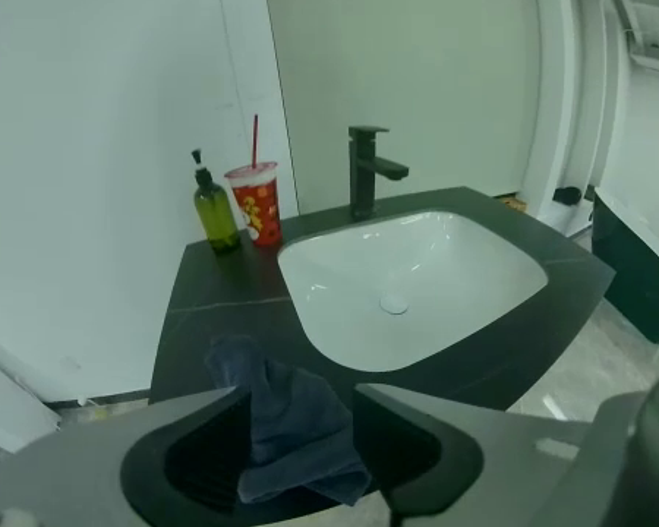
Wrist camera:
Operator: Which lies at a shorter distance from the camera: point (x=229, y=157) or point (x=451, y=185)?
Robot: Point (x=229, y=157) is nearer.
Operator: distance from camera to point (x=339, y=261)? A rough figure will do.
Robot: Looks like 42 cm.
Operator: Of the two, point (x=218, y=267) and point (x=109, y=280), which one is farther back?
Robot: Point (x=109, y=280) is farther.
